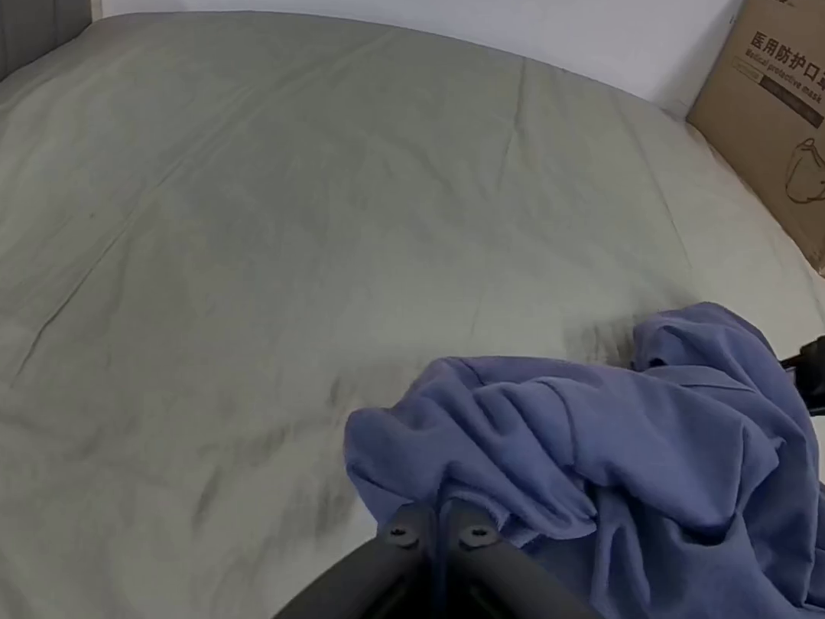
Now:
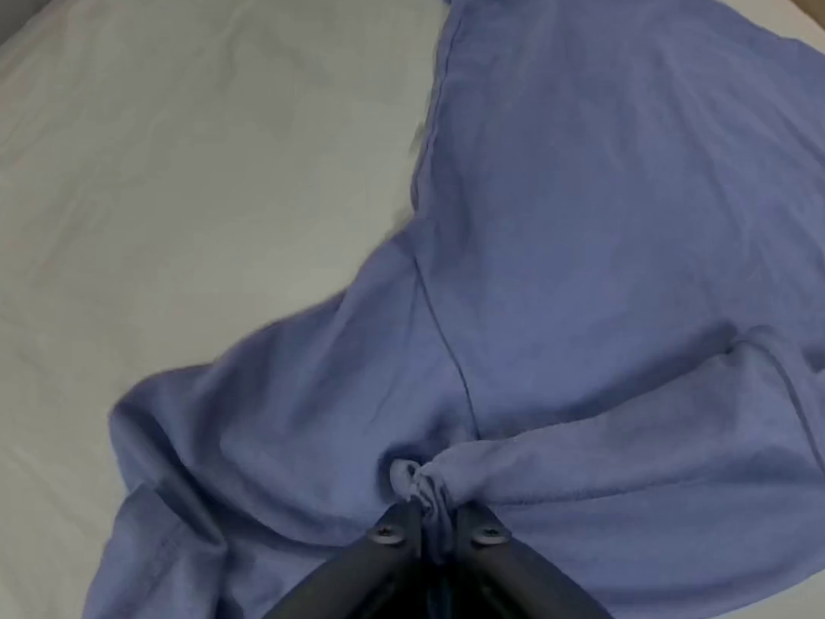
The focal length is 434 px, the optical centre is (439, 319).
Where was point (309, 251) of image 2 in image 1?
[163, 568]
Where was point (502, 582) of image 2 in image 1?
on the gripper
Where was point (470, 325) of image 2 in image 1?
out of view
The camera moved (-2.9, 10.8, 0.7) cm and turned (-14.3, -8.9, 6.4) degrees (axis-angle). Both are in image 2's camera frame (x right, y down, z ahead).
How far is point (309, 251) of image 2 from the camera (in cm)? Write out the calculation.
Same point in image 1: (163, 568)
Lens distortion: too large to triangulate
Depth: about 17.6 cm
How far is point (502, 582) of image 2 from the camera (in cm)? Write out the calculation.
Same point in image 1: it moves with the camera, so can't triangulate
Depth: about 6.9 cm
